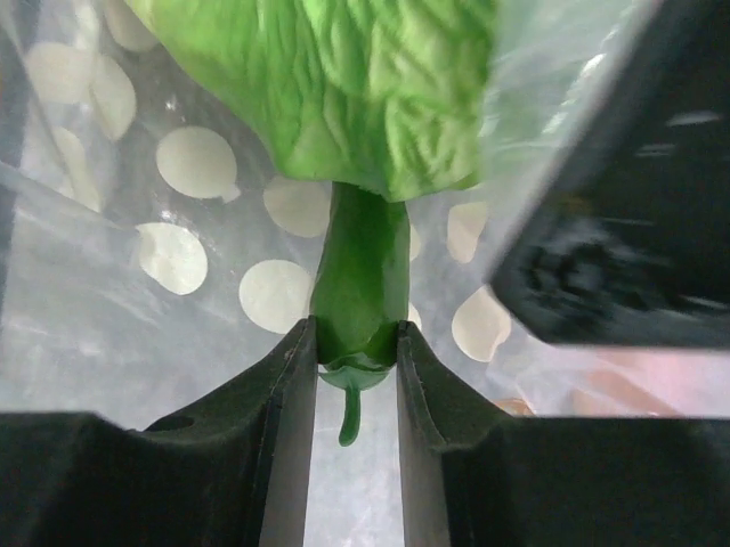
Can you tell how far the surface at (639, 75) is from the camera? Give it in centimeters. ~4.6 centimeters
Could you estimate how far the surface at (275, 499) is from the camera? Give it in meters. ~0.079 meters
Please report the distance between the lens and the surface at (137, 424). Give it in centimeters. ~21.0 centimeters
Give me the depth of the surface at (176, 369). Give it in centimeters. ~21.3 centimeters
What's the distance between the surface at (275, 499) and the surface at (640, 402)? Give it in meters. ~0.388 meters
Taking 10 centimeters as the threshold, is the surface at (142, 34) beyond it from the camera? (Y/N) Y
